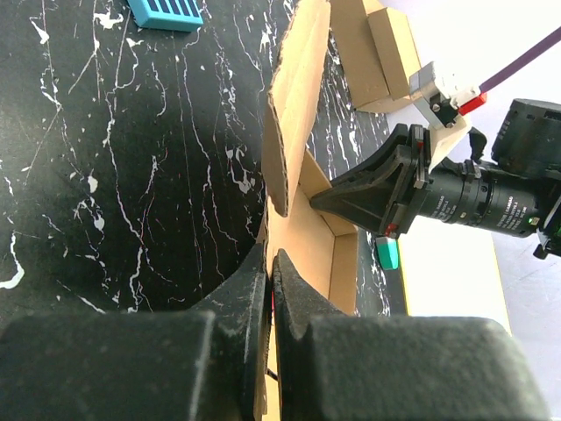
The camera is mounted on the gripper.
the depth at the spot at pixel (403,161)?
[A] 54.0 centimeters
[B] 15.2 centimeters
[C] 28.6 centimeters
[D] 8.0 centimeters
[C]
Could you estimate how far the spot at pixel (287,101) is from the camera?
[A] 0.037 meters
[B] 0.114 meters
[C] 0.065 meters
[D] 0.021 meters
[B]
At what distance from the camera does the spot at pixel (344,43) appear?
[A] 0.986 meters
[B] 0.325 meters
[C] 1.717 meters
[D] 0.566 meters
[D]
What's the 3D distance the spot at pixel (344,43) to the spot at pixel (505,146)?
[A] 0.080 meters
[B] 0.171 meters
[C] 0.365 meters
[C]
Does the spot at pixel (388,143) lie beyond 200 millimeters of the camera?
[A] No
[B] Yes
[B]
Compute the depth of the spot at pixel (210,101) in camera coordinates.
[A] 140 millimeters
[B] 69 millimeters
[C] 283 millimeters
[C]
